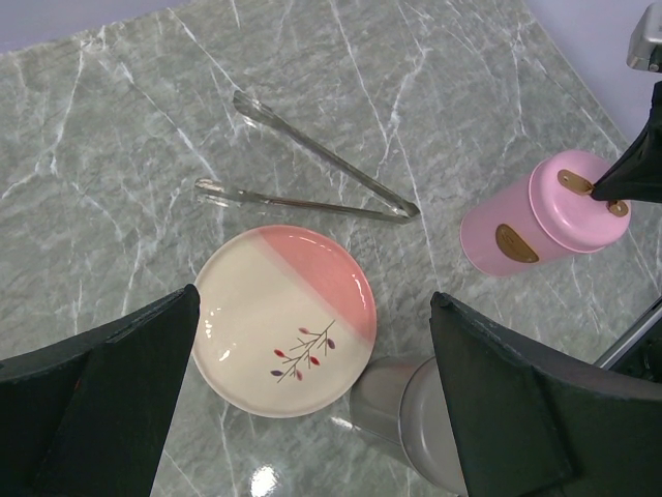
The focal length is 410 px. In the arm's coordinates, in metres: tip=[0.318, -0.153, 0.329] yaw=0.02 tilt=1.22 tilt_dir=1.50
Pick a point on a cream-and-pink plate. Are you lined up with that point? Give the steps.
Cream-and-pink plate: at (283, 344)
Spot straight below the gripper: (255, 355)
Gap right in the image ~ 0.030 m
Gap up in the image ~ 0.012 m
Image right, in the arm's axes = (cos(yaw), sin(yaw)) = (cos(0.02), sin(0.02)) = (1.000, 0.020)
Image up, in the arm's axes = (-sin(yaw), cos(yaw)) = (-0.020, 1.000)
Move = gap right * image right + gap up * image up = 0.030 * (1.000, 0.020) + 0.012 * (-0.020, 1.000) = (0.030, 0.013) m
Target = tip + move = (0.318, -0.153) + (0.030, 0.013) = (0.348, -0.140) m
Length of the move = sqrt(0.030**2 + 0.013**2) = 0.033 m
Lined up (within 0.02 m)? 0.033 >= 0.02, so no
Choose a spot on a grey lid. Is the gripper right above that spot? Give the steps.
Grey lid: at (426, 434)
Spot straight below the gripper: (255, 355)
Gap right in the image ~ 0.119 m
Gap up in the image ~ -0.063 m
Image right, in the arm's axes = (cos(yaw), sin(yaw)) = (cos(0.02), sin(0.02)) = (1.000, 0.020)
Image up, in the arm's axes = (-sin(yaw), cos(yaw)) = (-0.020, 1.000)
Move = gap right * image right + gap up * image up = 0.119 * (1.000, 0.020) + (-0.063) * (-0.020, 1.000) = (0.120, -0.061) m
Target = tip + move = (0.318, -0.153) + (0.120, -0.061) = (0.438, -0.214) m
Length of the move = sqrt(0.120**2 + (-0.061)**2) = 0.135 m
Lined up (within 0.02 m)? 0.135 >= 0.02, so no
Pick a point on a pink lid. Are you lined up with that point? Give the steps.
Pink lid: at (575, 220)
Spot straight below the gripper: (255, 355)
Gap right in the image ~ 0.289 m
Gap up in the image ~ 0.125 m
Image right, in the arm's axes = (cos(yaw), sin(yaw)) = (cos(0.02), sin(0.02)) = (1.000, 0.020)
Image up, in the arm's axes = (-sin(yaw), cos(yaw)) = (-0.020, 1.000)
Move = gap right * image right + gap up * image up = 0.289 * (1.000, 0.020) + 0.125 * (-0.020, 1.000) = (0.286, 0.131) m
Target = tip + move = (0.318, -0.153) + (0.286, 0.131) = (0.604, -0.022) m
Length of the move = sqrt(0.286**2 + 0.131**2) = 0.315 m
Lined up (within 0.02 m)? 0.315 >= 0.02, so no
